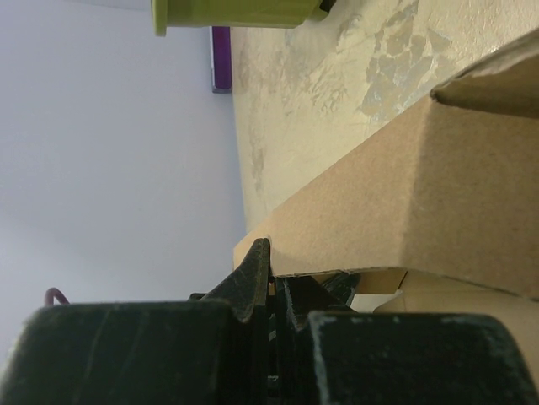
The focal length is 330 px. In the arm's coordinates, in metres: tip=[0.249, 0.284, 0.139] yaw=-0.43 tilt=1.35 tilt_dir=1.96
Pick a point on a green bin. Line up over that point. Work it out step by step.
Green bin: pixel (171, 13)
Going straight down, the gripper lands at: (487, 229)
Gap right in the image ~ -0.170 m
Gap up in the image ~ 0.161 m
Image right, in the arm's axes = (cos(yaw), sin(yaw)) = (cos(-0.43), sin(-0.43)) = (0.909, -0.417)
Image up, in the arm's axes = (-sin(yaw), cos(yaw)) = (0.417, 0.909)
Move = gap right * image right + gap up * image up = -0.170 * (0.909, -0.417) + 0.161 * (0.417, 0.909) = (-0.087, 0.217) m
Target = tip + move = (0.249, 0.284) + (-0.087, 0.217) = (0.162, 0.501) m
Distance to move = sqrt((-0.087)**2 + 0.217**2) = 0.234 m
Already lined up (within 0.02 m)? 0.234 >= 0.02, so no
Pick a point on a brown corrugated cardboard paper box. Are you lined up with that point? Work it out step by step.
Brown corrugated cardboard paper box: pixel (433, 202)
Going straight down, the gripper lands at: (487, 229)
Gap right in the image ~ 0.092 m (measured in the arm's xy plane; from this camera angle, the point appears left of the landing spot)
Gap up in the image ~ 0.032 m
Image right, in the arm's axes = (cos(yaw), sin(yaw)) = (cos(-0.43), sin(-0.43)) = (0.909, -0.417)
Image up, in the arm's axes = (-sin(yaw), cos(yaw)) = (0.417, 0.909)
Move = gap right * image right + gap up * image up = 0.092 * (0.909, -0.417) + 0.032 * (0.417, 0.909) = (0.097, -0.009) m
Target = tip + move = (0.249, 0.284) + (0.097, -0.009) = (0.346, 0.275) m
Distance to move = sqrt(0.097**2 + (-0.009)**2) = 0.097 m
Lined up (within 0.02 m)? 0.097 >= 0.02, so no
